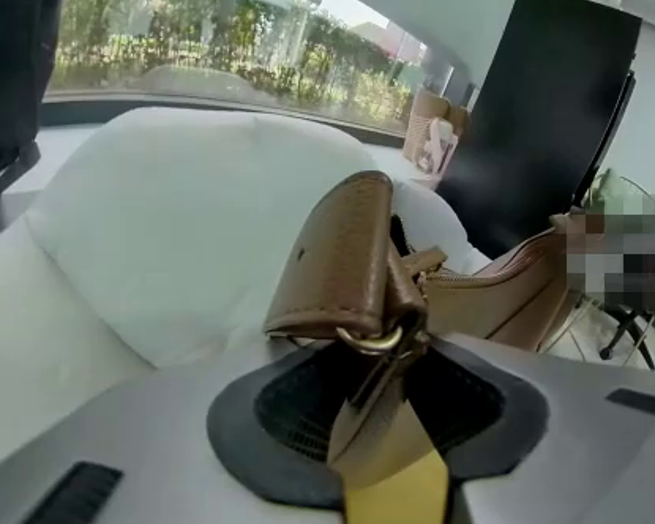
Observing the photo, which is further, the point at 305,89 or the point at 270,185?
the point at 305,89

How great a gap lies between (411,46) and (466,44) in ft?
0.742

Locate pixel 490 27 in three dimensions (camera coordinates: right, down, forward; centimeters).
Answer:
(64.1, -94.7, 52.3)

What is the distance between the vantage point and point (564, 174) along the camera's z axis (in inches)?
14.26

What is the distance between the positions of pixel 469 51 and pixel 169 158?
1080 mm

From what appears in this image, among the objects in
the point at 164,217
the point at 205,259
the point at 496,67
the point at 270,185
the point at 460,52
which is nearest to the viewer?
the point at 164,217

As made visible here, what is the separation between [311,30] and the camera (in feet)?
1.636

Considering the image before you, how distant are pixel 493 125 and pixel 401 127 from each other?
1.741 feet

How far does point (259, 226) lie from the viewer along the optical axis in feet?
0.890

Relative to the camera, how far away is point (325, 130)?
31.7cm

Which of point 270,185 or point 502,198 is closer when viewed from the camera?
point 270,185

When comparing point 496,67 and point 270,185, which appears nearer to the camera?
point 270,185

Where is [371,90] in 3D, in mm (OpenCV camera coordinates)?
(151, -652, 743)

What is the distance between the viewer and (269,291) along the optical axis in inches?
11.36

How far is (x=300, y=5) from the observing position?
0.400 metres

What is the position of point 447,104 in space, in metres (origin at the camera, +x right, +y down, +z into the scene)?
(0.407, -0.540, 0.633)

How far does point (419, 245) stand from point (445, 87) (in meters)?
0.891

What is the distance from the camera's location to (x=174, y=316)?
0.721 ft

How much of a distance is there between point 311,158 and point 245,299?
0.635ft

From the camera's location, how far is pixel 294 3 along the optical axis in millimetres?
394

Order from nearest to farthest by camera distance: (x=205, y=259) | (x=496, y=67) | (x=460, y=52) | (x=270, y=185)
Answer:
(x=205, y=259) → (x=270, y=185) → (x=496, y=67) → (x=460, y=52)

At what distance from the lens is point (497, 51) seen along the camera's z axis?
1.195 feet

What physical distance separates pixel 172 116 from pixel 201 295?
0.189m
